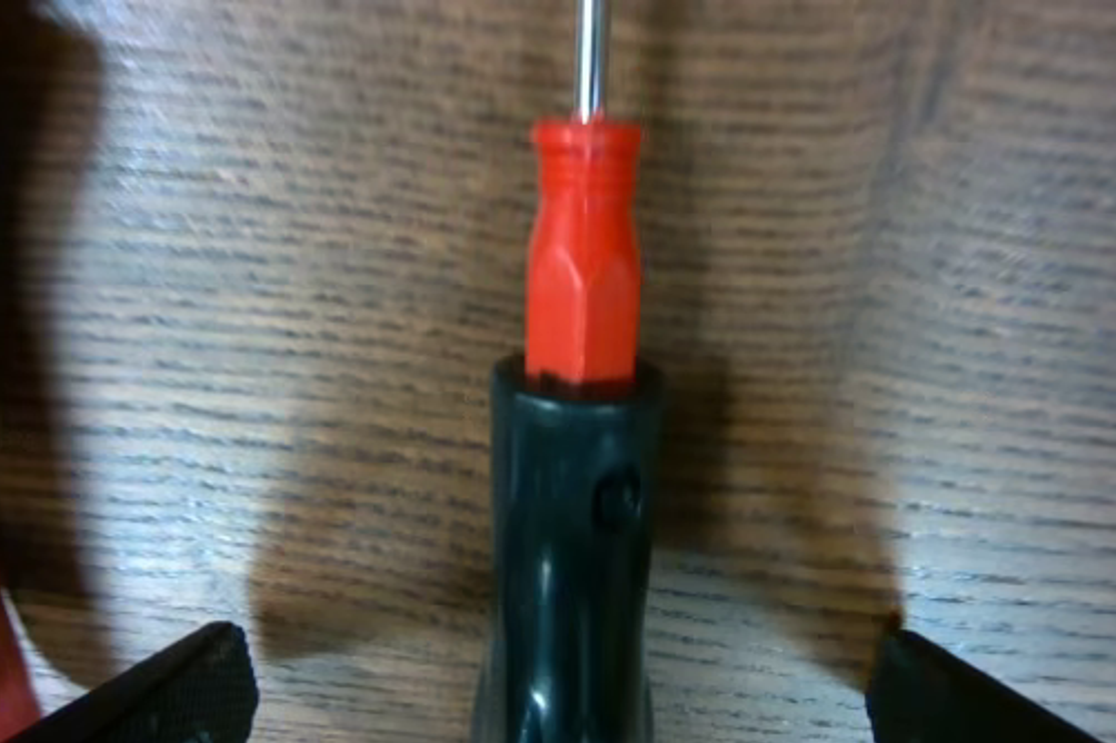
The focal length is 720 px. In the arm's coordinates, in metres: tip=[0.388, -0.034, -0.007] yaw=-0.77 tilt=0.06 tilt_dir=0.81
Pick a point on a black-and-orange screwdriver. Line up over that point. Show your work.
Black-and-orange screwdriver: at (561, 737)
Going straight down, the gripper lands at: (561, 662)
Gap right in the image ≈ 0.000 m
Gap up in the image ≈ 0.004 m
Image right, in the arm's axes = (cos(yaw), sin(yaw)) = (cos(-0.77), sin(-0.77)) = (0.718, -0.696)
Image up, in the arm's axes = (-sin(yaw), cos(yaw)) = (0.696, 0.718)
Move = gap right × image right + gap up × image up = 0.000 × (0.718, -0.696) + 0.004 × (0.696, 0.718) = (0.003, 0.003) m
Goal = tip + move = (0.388, -0.034) + (0.003, 0.003) = (0.391, -0.031) m
Distance to move = √(0.003² + 0.003²) = 0.004 m
Lined up before moving (within 0.02 m)? 0.004 < 0.02, so yes
